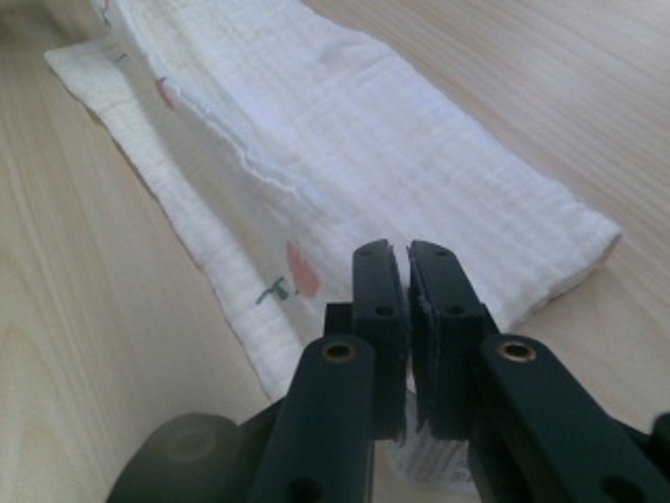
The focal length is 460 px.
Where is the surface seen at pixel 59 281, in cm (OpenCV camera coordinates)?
(-10.9, 1.2, 18.5)

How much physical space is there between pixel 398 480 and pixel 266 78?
188 mm

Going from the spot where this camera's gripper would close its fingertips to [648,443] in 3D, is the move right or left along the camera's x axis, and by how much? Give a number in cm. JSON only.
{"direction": "right", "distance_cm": 2.5}

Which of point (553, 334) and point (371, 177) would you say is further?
point (371, 177)

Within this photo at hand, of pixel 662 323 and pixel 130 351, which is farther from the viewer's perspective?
pixel 130 351

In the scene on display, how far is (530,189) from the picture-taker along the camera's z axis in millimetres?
163

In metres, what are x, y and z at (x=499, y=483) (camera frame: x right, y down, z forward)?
(0.023, 0.033, 0.063)

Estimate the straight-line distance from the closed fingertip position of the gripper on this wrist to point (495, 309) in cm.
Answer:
3.9

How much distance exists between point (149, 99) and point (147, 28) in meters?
0.05

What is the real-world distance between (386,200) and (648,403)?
0.355 ft

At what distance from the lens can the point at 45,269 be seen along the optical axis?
0.623ft

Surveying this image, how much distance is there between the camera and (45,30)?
31.2 centimetres

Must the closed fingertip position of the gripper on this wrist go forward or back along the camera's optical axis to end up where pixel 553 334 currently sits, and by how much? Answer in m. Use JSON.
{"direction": "forward", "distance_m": 0.032}

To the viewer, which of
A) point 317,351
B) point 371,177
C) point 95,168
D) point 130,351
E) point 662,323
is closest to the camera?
point 317,351

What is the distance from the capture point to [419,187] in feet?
0.57

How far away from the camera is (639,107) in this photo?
199 millimetres

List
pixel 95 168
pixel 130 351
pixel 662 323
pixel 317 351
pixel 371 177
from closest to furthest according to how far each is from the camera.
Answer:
pixel 317 351 < pixel 662 323 < pixel 130 351 < pixel 371 177 < pixel 95 168

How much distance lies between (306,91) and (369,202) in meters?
0.07

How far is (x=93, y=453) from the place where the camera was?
14.4 cm

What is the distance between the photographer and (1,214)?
21.2cm

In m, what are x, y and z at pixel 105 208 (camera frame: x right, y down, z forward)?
(-0.101, -0.019, 0.205)

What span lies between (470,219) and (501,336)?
96mm

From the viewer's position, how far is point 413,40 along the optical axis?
0.826 ft

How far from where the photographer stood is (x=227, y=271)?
0.17 m

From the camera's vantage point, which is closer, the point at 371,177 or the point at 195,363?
the point at 195,363

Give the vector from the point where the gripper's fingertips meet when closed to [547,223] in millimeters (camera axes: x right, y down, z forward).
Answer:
(58, -18, 40)

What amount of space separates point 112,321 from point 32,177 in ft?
0.34
